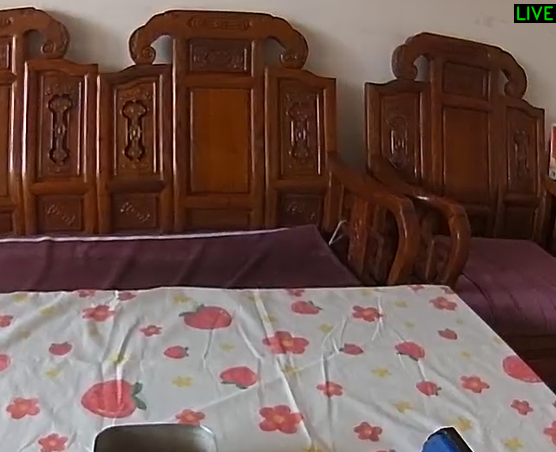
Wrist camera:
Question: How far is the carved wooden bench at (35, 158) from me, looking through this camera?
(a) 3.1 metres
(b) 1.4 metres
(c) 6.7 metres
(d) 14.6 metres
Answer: (b)

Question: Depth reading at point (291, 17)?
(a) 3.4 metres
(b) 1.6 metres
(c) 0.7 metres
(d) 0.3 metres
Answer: (b)

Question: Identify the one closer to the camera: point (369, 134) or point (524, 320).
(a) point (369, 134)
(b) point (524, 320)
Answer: (b)

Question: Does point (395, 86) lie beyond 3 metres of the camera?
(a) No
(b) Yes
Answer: (a)

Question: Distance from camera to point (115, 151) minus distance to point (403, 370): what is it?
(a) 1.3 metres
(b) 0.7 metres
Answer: (b)

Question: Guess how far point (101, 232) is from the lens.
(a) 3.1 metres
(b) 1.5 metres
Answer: (b)

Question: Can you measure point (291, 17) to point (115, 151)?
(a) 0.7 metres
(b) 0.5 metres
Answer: (a)

